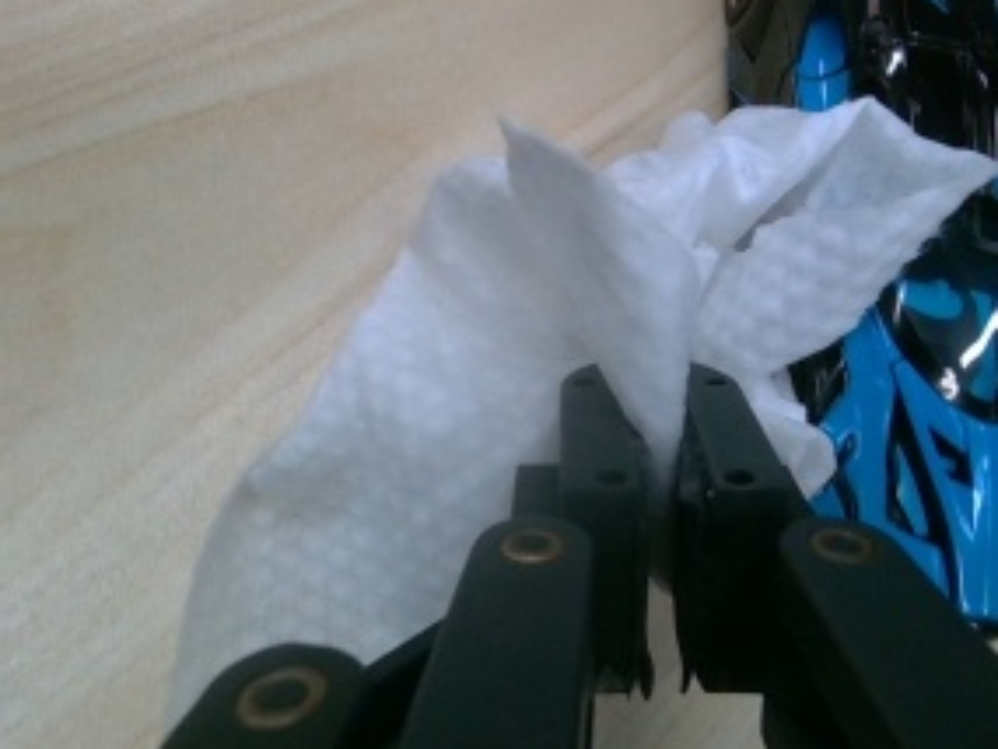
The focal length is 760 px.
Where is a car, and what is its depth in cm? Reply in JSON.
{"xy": [982, 400], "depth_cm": 11.2}
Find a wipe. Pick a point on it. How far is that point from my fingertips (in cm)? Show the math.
Where the fingertips would meet: pixel (635, 429), depth ≈ 11.4 cm
Wipe: pixel (344, 544), depth ≈ 9.1 cm
Ahead = object depth − fingertip depth = 9.1 − 11.4 = -2.3 cm
Right of the fingertips ≈ -3.7 cm
Down from the fingertips ≈ 1.2 cm
Total distance = √(ahead² + right² + down²) = √((-2.3)² + (-3.7)² + 1.2²) = 4.5 cm
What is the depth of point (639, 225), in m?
0.084
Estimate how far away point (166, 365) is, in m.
0.105
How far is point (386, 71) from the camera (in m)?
0.129
